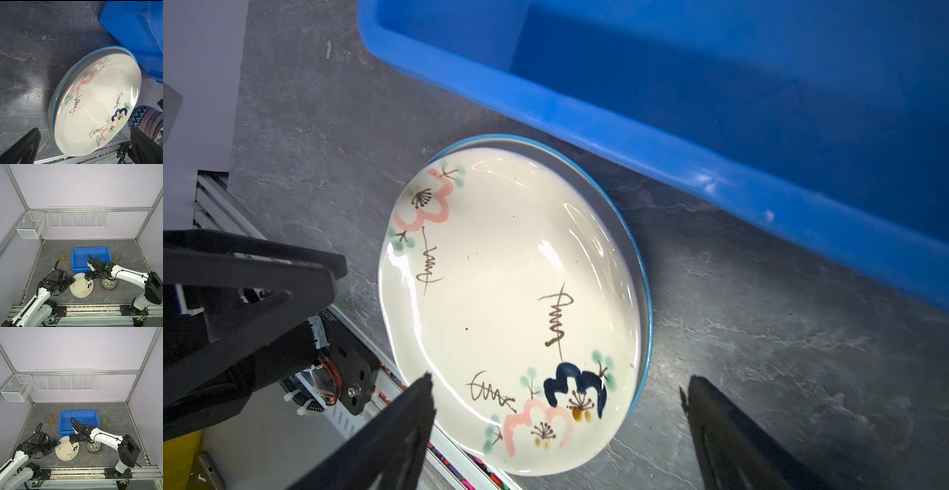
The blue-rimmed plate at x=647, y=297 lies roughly 7.1 cm from the fingertips.
